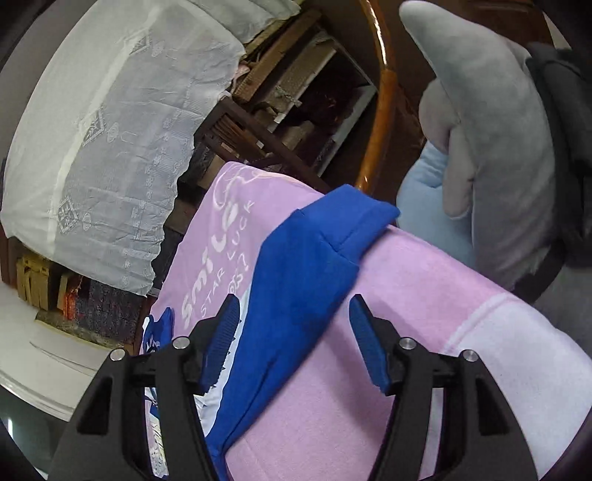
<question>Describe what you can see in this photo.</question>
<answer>A black gripper with two blue-padded fingers reaches toward a blue sleeve lying on pink fabric with white printed lettering. A grey plush item and some black material are on the right, with a curved, shiny wooden piece near the top. In the background, a white patterned cloth hangs in front of cluttered shelves.</answer>
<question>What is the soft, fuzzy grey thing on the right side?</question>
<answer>It looks like a grey plush item, possibly a stuffed toy or cushion.</answer>
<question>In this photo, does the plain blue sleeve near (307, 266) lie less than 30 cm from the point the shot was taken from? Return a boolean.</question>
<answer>true</answer>
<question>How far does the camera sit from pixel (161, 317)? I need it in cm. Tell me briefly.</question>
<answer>Measured from the camera, pixel (161, 317) is 44.5 cm away.</answer>
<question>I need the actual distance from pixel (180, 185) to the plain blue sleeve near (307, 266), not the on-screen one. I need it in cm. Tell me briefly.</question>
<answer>From pixel (180, 185) to the plain blue sleeve near (307, 266) it is 104.7 cm.</answer>
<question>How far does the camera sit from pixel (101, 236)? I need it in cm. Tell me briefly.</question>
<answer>From the viewpoint of this photo, pixel (101, 236) is 79.6 cm away.</answer>
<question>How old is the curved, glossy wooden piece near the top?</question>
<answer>Can't tell from the photo.</answer>
